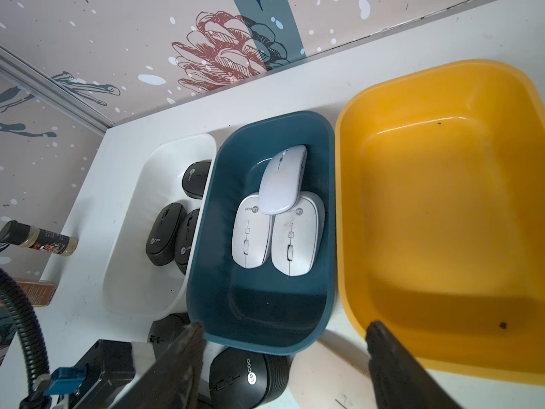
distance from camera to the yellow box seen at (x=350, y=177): 0.261 metres
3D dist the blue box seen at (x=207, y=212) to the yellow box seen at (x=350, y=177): 0.181 metres
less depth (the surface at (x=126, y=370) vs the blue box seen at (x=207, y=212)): the surface at (x=126, y=370)
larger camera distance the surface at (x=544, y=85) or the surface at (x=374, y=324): the surface at (x=544, y=85)
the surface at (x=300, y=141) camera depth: 0.318 metres
